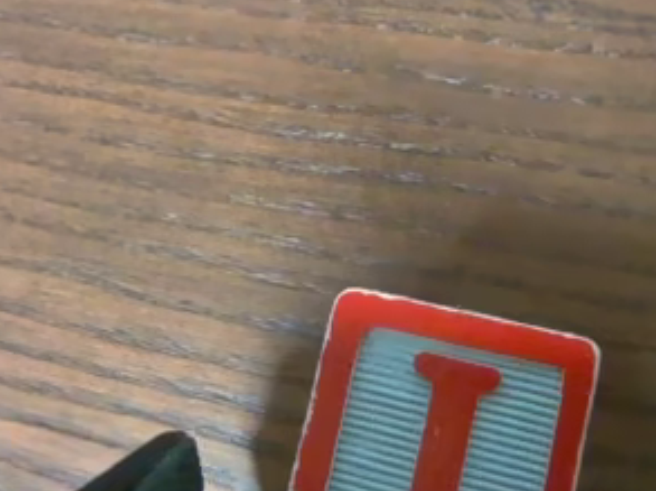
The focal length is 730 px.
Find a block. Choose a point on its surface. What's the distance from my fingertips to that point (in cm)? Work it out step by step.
Where the fingertips would meet: pixel (437, 487), depth ≈ 9.5 cm
Block: pixel (453, 393), depth ≈ 7.8 cm
Ahead = object depth - fingertip depth = 7.8 - 9.5 = -1.7 cm
Right of the fingertips ≈ 0.2 cm
Down from the fingertips ≈ -1.6 cm
Straight-line distance = √(ahead² + right² + down²) = √((-1.7)² + 0.2² + (-1.6)²) = 2.3 cm
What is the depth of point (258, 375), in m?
0.11
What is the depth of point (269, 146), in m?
0.12
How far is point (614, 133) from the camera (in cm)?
11.2
